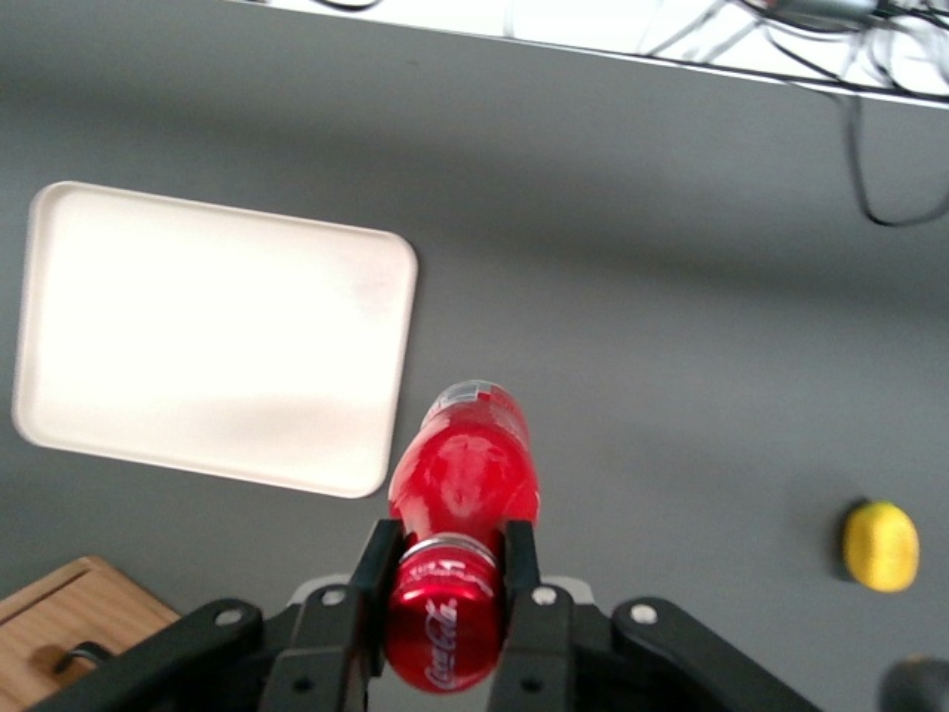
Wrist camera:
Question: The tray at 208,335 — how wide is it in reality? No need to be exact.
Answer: That'd be about 0.27 m.

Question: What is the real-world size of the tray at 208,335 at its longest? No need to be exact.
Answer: 0.39 m.

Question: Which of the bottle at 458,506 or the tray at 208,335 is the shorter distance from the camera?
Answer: That's the bottle.

